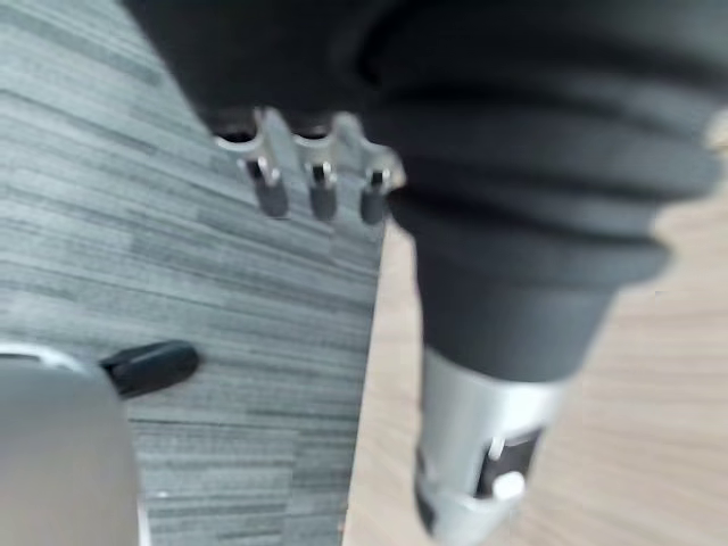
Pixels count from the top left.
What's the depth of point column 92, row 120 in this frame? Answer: around 52.6 cm
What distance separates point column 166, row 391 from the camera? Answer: around 52.1 cm
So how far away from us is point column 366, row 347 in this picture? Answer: around 70.0 cm
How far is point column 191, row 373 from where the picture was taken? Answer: around 53.2 cm
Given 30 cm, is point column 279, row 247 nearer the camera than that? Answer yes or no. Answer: no
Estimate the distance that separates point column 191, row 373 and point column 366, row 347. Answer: around 31.4 cm
